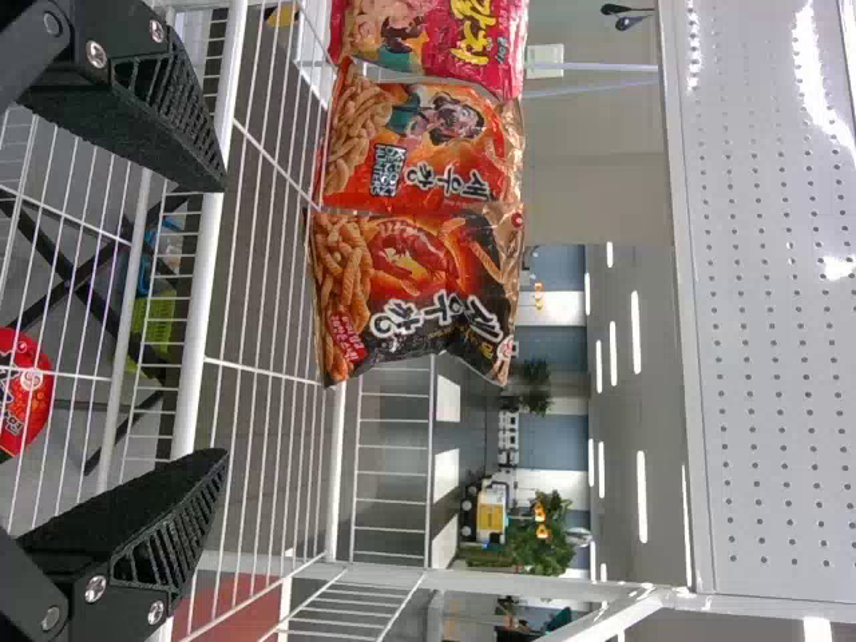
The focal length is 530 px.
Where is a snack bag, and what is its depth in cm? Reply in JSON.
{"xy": [411, 284], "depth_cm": 45.9}
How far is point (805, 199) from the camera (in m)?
0.513
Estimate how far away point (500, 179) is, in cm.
53.6
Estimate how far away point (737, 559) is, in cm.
46.0
